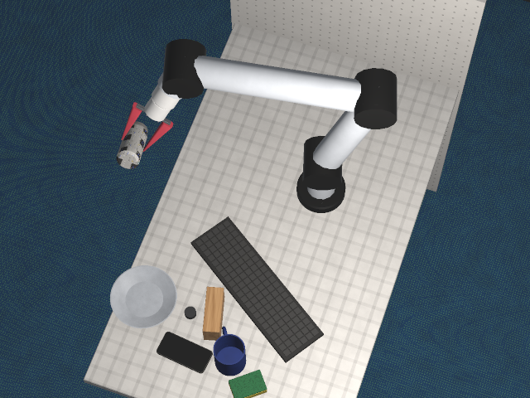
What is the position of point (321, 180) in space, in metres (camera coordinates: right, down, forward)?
(0.152, -0.050, 3.503)

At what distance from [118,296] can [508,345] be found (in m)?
1.389

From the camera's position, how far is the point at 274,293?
3559 millimetres

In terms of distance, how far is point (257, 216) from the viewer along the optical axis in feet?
12.050

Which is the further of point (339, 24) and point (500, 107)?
point (500, 107)

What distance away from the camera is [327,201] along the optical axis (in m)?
3.651

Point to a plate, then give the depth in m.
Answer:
[143,297], 3.572 m

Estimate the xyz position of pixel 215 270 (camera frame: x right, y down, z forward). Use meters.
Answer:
(-0.136, 0.197, 3.592)

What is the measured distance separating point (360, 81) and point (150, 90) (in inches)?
63.13

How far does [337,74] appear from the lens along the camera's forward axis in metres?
3.861

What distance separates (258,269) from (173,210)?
0.304 meters

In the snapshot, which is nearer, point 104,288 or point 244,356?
point 244,356

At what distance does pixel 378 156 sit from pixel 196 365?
0.805 m

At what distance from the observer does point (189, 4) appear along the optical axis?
188.83 inches

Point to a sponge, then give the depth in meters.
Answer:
[248, 385], 3.439 meters

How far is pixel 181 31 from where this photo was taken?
4.750 m

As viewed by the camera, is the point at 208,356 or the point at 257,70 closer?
the point at 257,70

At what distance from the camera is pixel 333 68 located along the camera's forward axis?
3869mm

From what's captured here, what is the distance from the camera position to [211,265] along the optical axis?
3.598m
